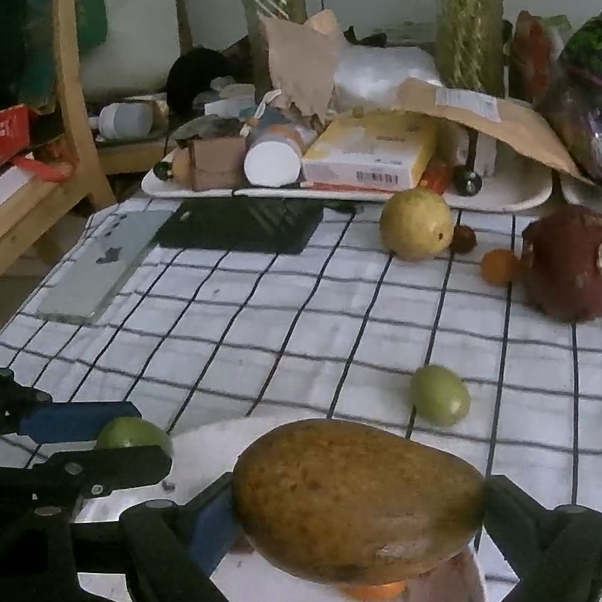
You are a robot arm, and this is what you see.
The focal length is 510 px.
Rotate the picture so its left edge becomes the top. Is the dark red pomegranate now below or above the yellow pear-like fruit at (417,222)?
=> below
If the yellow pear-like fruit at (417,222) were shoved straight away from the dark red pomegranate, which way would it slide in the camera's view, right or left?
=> left
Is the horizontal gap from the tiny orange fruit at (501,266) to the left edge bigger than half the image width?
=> yes
